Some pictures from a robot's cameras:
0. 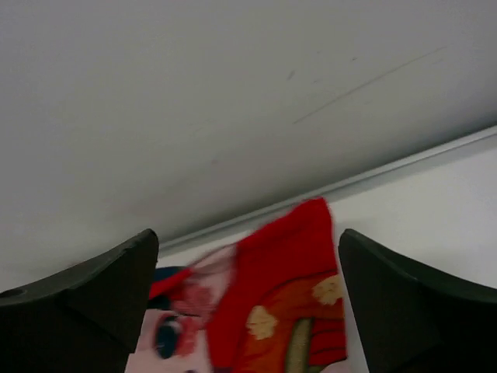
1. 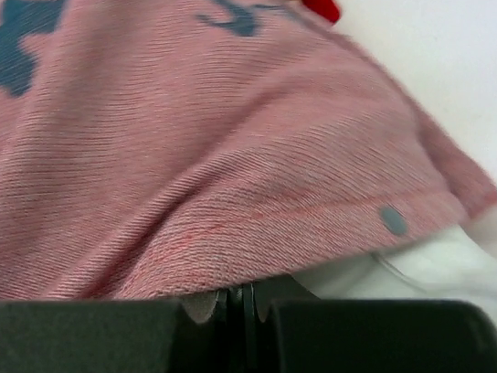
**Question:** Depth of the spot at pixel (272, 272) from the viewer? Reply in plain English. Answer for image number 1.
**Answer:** About 9.4 centimeters from the camera.

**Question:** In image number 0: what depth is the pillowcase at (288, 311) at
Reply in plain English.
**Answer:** Somewhere near 42.5 centimeters.

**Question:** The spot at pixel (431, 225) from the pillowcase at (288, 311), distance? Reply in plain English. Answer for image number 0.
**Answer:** About 22.3 centimeters.

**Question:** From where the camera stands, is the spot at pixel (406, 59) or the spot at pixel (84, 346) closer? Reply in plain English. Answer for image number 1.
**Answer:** The spot at pixel (84, 346) is closer to the camera.

